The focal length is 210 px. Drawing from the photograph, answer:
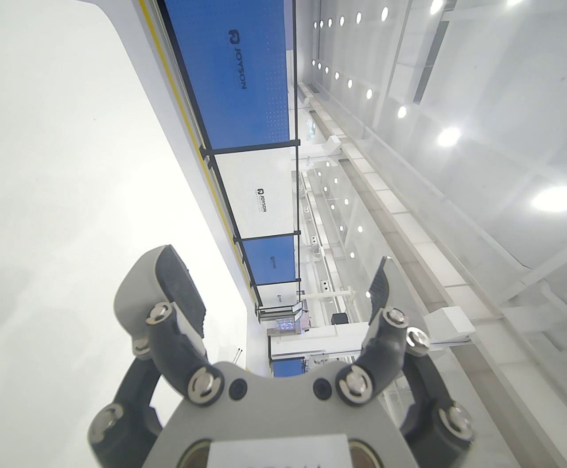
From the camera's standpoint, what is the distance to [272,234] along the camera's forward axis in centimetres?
290.1

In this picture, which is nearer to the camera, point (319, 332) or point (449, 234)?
point (449, 234)

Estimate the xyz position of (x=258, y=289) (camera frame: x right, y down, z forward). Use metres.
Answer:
(-0.400, 0.786, 3.687)

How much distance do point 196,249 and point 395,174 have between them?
4606 mm

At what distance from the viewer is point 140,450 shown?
59 millimetres

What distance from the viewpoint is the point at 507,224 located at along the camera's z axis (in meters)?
2.345

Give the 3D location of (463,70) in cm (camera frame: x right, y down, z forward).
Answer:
(226.5, -220.6, 238.7)

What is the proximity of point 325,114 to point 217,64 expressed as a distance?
5.148m

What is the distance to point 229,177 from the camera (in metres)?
2.394

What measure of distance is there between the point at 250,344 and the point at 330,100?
6723 mm

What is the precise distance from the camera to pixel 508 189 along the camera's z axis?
7.335 ft

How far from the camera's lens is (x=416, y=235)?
360.6 cm

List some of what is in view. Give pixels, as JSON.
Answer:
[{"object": "zip ties", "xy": [239, 352]}]

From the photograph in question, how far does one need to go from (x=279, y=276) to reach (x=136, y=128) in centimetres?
323.5

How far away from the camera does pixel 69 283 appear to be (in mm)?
194

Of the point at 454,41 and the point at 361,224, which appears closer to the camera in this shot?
the point at 454,41

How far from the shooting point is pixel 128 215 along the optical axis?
282 mm

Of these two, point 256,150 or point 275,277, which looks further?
point 275,277
